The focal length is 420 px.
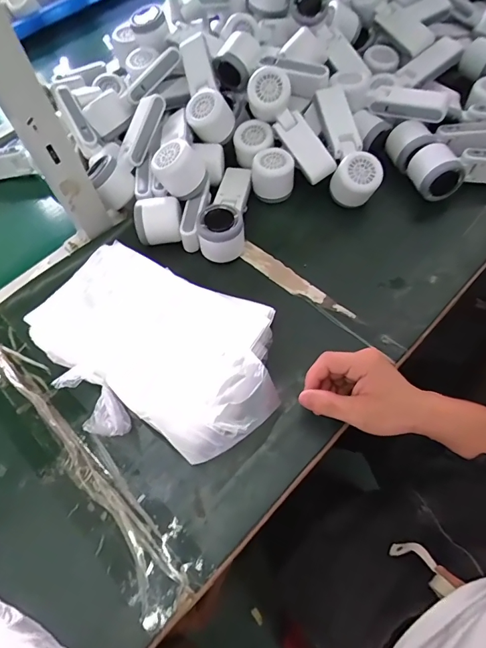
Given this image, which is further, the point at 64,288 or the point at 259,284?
the point at 259,284

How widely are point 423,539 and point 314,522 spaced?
130 millimetres

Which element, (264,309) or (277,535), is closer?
(264,309)

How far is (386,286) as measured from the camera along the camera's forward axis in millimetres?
518

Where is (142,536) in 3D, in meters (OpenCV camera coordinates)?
(-0.095, 0.200, 0.391)

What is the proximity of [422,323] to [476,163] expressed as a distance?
0.25 m

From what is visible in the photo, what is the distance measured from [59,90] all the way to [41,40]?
1.945 ft

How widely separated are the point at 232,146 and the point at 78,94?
25.1cm

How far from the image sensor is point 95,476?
1.381ft

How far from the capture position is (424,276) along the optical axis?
51.4cm

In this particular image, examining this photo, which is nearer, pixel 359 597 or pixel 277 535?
pixel 359 597

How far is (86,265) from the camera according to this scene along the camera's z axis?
0.49 meters

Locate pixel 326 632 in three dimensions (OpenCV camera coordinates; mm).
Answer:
(97, 358, 482)

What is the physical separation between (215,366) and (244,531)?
0.16 metres

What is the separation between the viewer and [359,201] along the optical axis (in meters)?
0.56

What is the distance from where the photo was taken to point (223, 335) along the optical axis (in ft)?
1.48

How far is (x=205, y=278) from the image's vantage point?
562 mm

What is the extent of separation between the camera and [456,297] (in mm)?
495

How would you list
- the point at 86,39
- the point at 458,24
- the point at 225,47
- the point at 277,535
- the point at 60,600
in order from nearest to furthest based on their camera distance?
1. the point at 60,600
2. the point at 277,535
3. the point at 225,47
4. the point at 458,24
5. the point at 86,39

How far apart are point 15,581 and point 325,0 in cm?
85.8

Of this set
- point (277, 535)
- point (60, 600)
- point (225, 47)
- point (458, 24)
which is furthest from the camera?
point (458, 24)

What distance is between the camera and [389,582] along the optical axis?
48.3 centimetres

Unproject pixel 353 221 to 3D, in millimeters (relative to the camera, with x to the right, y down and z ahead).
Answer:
(150, -138, 561)
